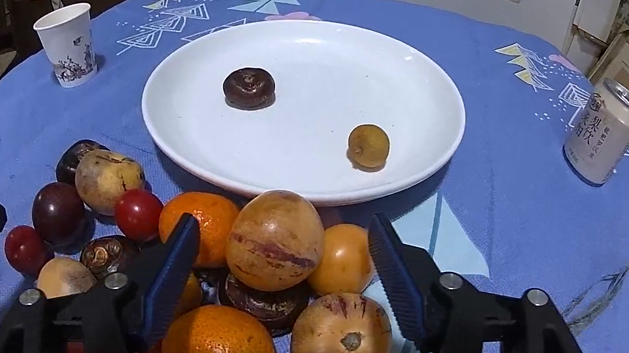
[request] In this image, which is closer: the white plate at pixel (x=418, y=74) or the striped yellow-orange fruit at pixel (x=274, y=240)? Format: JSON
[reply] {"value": "striped yellow-orange fruit"}
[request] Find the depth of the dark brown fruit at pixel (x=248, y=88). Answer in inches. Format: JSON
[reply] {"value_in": 9.8}
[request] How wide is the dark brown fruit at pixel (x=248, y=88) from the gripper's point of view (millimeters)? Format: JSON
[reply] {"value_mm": 43}
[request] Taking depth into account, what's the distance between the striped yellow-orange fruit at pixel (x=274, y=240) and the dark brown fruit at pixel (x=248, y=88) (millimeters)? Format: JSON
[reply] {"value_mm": 159}
